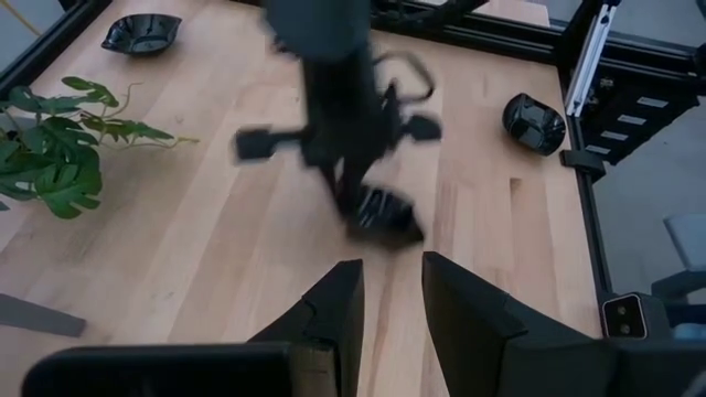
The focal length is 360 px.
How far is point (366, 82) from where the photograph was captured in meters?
0.257

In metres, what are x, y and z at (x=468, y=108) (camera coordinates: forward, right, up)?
(0.513, 0.162, 0.134)

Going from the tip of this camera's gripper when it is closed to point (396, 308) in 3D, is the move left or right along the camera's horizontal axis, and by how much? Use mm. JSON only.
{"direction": "right", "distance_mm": 30}

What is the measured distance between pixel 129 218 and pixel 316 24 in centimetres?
30.9

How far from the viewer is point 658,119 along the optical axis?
24.78 inches

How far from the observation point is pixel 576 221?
430 mm

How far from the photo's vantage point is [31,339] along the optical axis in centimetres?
30.9

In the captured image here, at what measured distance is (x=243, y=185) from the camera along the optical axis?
41.2 centimetres

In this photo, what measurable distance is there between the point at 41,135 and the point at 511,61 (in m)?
0.617

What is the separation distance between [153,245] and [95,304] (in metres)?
0.072

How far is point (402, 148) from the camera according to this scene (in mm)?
463

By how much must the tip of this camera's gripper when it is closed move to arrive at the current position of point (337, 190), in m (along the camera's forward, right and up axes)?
(0.215, -0.027, 0.030)

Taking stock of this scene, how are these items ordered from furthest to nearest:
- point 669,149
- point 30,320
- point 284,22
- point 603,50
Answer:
point 669,149, point 603,50, point 30,320, point 284,22

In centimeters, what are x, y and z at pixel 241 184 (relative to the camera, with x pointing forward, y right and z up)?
(41.3, -13.3, 2.0)

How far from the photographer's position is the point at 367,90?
0.258m

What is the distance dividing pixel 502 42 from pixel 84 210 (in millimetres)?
627

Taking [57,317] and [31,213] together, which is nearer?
[57,317]

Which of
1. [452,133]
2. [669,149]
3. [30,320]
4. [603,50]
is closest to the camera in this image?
[30,320]

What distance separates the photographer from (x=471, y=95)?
529mm

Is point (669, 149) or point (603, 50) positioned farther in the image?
point (669, 149)

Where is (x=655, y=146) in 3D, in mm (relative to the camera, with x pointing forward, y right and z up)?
(1626, 1381, 257)

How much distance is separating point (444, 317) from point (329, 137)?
21.0cm

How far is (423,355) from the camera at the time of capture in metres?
0.335

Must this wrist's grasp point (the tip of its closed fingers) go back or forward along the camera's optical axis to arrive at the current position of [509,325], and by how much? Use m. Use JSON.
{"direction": "back", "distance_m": 0.048}

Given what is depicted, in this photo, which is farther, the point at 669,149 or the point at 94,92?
the point at 669,149

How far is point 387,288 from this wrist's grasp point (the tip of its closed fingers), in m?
0.267

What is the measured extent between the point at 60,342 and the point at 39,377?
0.371 metres
